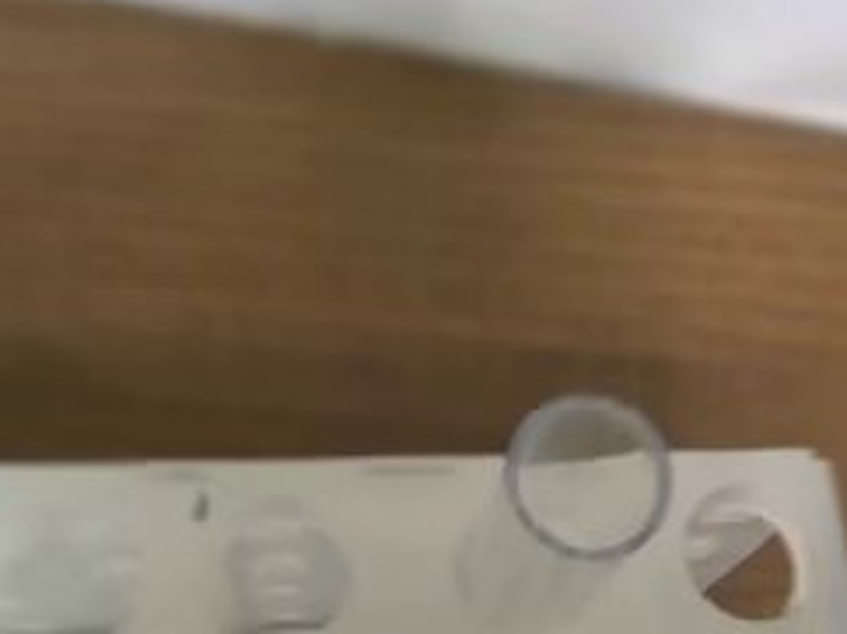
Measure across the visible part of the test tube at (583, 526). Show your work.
Real size ≈ 1.9 cm
Edges: (498, 485), (636, 552)
Size in the image = √((636 - 498)² + (552 - 485)²) = 153 px
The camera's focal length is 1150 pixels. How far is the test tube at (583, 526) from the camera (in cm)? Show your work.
Depth = focal length · real size / size in the image = 1150 · 1.9 / 153 = 14.3 cm
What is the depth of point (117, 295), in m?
0.253
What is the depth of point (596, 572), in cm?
14.7
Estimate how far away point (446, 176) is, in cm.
28.1
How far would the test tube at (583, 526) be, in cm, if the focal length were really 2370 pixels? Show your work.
Depth = focal length · real size / size in the image = 2370 · 1.9 / 153 = 29.4 cm
